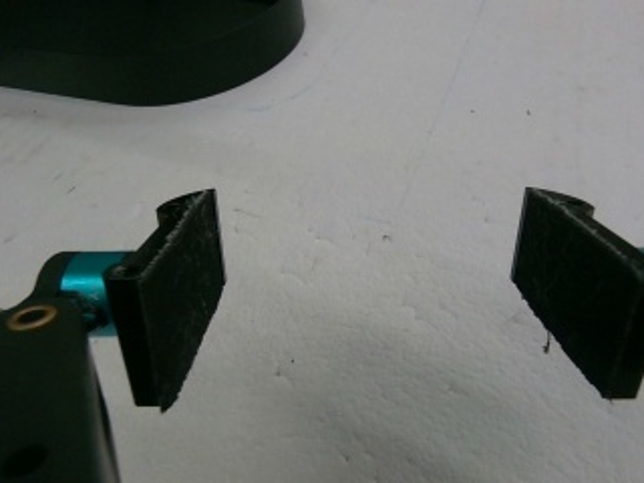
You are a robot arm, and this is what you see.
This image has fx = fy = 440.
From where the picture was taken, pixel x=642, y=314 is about 0.070 meters away.
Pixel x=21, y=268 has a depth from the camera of 0.177 meters.
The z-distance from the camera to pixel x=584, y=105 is 0.200 meters.
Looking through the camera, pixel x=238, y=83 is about 0.243 meters away.
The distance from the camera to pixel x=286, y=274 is 0.160 meters.
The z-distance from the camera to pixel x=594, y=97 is 0.203 meters.
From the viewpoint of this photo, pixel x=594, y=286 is 0.079 meters away.
